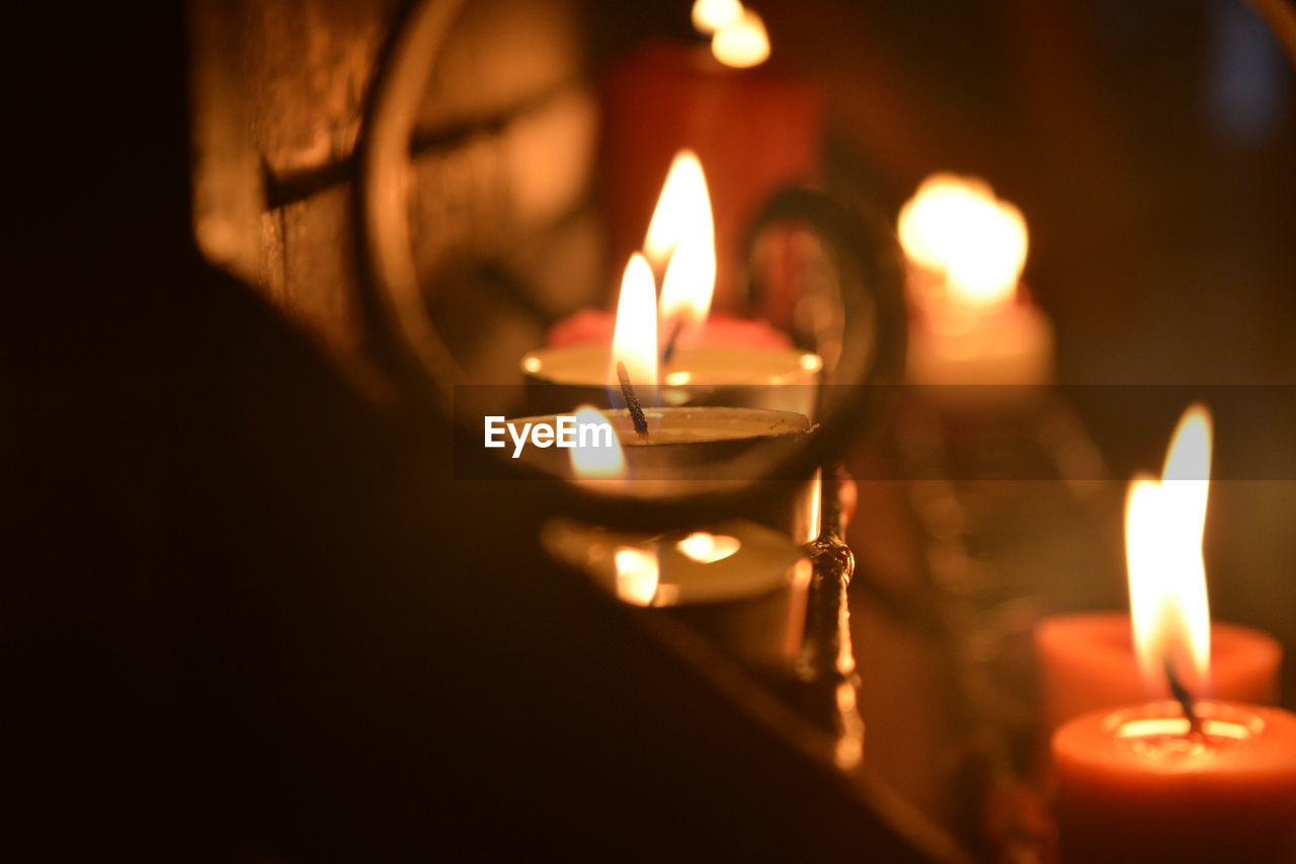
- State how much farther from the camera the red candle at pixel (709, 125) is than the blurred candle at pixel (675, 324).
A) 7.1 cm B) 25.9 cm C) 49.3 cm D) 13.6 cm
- D) 13.6 cm
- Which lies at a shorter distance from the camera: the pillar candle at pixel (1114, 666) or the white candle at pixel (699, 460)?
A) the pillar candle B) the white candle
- B) the white candle
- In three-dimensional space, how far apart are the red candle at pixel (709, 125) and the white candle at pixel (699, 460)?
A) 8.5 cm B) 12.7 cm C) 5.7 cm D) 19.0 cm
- D) 19.0 cm
